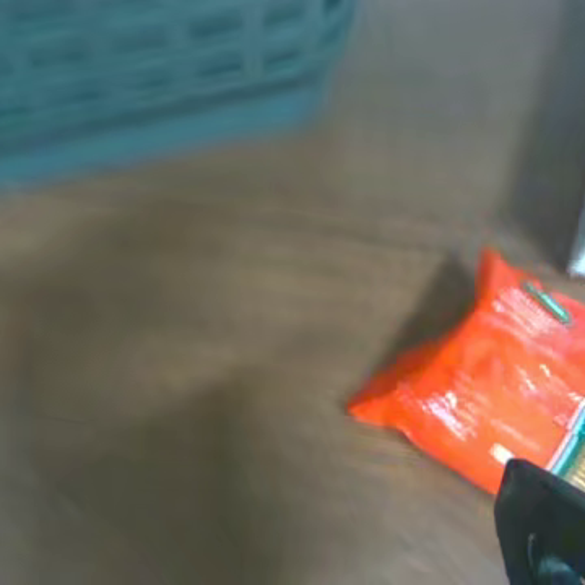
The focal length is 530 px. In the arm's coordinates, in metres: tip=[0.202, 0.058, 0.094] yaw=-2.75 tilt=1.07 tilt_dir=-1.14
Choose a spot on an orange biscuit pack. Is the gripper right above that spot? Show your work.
Orange biscuit pack: at (538, 387)
Going straight down, the gripper lands at: (258, 577)
Error right in the image ≈ 0.097 m
Error up in the image ≈ 0.052 m
Image right, in the arm's axes = (cos(yaw), sin(yaw)) = (cos(-2.75), sin(-2.75)) = (-0.924, -0.382)
Image up, in the arm's axes = (-sin(yaw), cos(yaw)) = (0.382, -0.924)
Move = error right × image right + error up × image up = 0.097 × (-0.924, -0.382) + 0.052 × (0.382, -0.924) = (-0.070, -0.085) m
Goal = tip + move = (0.202, 0.058) + (-0.070, -0.085) = (0.132, -0.027) m
Distance to move = √((-0.070)² + (-0.085)²) = 0.110 m
Lined up (within 0.02 m)? 0.110 ≥ 0.02, so no
